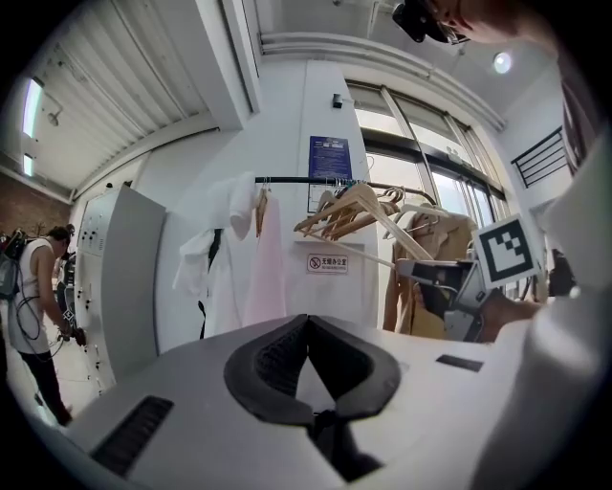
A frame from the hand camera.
Q: Is it the spot at pixel column 242, row 164 or the spot at pixel column 336, row 289 that's farther from the camera?
A: spot at pixel column 242, row 164
Q: Checking: how far is the spot at pixel column 190, row 279 from my camera right now in meters? Digits only.
A: 0.416
Q: So is the spot at pixel column 281, row 135 further from the camera than 0.8 meters, would you say? (Y/N)
A: Y
Q: What's the range from the camera to the spot at pixel column 220, row 279 in meters? Digits only.
A: 0.442
Q: Tell me the distance from the viewpoint to the spot at pixel column 334, row 245. (in meters) Digits only.
A: 0.858
